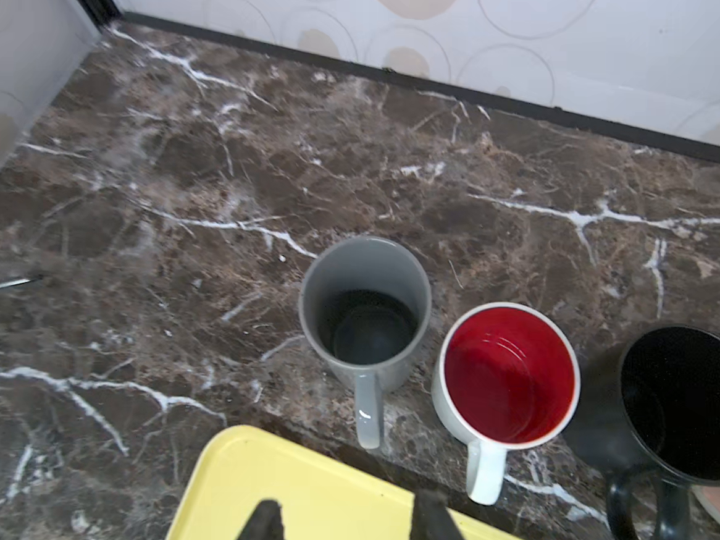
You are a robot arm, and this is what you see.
A vertical partition drawn in the image halfway between the plain grey mug at pixel (x=364, y=290) and the red-lined mug at pixel (x=507, y=369) splits the picture in two. Which part holds the red-lined mug at pixel (x=507, y=369): left or right?
right
Is pulling the red-lined mug at pixel (x=507, y=369) to the right in the photo a way to move it away from the plain grey mug at pixel (x=364, y=290)?
yes
Suppose the black mug at pixel (x=672, y=421) and a cup placed at the exact middle of the image trade positions. Which way does the black mug at pixel (x=672, y=421) travel, left or right?
left
